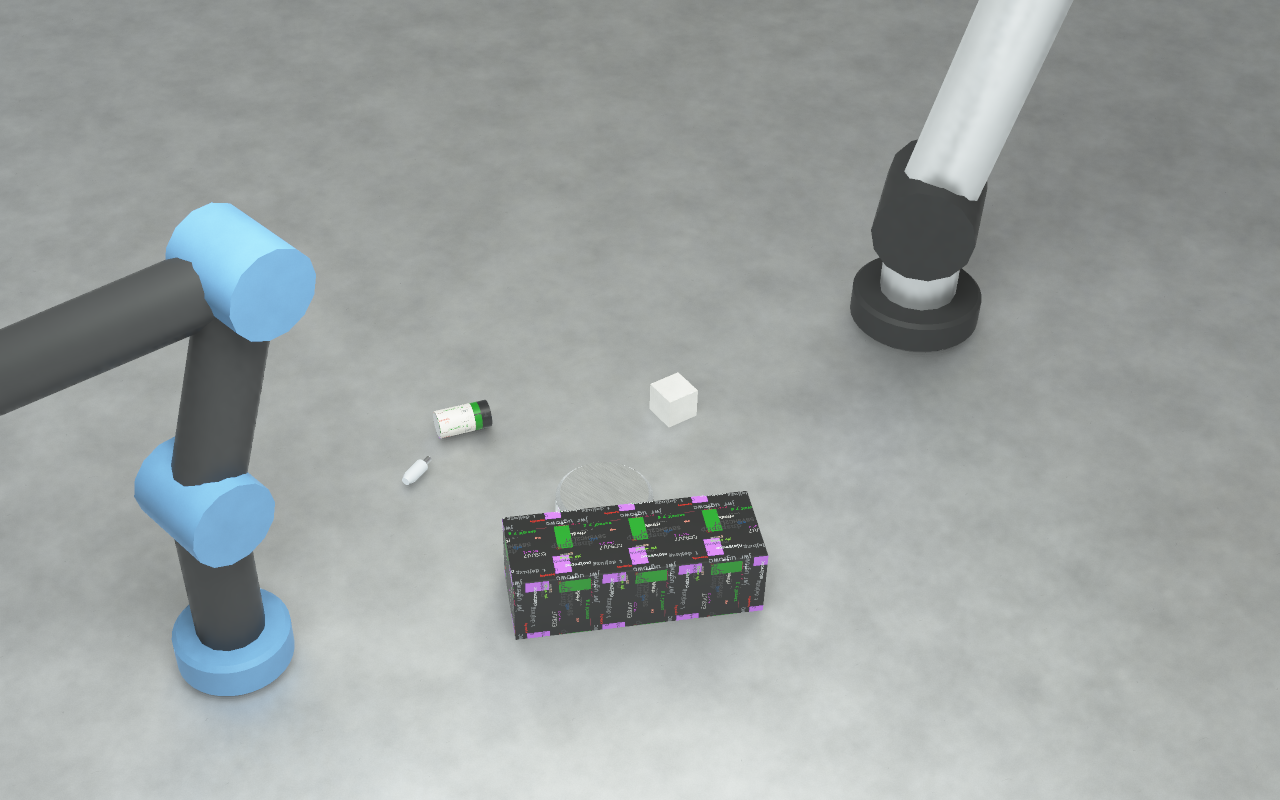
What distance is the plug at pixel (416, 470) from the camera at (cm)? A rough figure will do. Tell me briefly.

About 147 cm from the camera.

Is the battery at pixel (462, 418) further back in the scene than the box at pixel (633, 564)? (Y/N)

Y

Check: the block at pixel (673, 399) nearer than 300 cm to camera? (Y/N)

Y

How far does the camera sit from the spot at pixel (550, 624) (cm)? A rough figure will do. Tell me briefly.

Approximately 133 cm.

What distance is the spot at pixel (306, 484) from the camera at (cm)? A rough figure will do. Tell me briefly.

The depth is 147 cm.

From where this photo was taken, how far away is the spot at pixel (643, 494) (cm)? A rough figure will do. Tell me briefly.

I'd say 142 cm.

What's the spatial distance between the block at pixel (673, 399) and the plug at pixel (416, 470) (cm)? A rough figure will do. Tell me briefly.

It's about 25 cm.

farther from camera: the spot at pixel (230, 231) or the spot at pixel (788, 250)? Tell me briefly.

The spot at pixel (788, 250) is more distant.

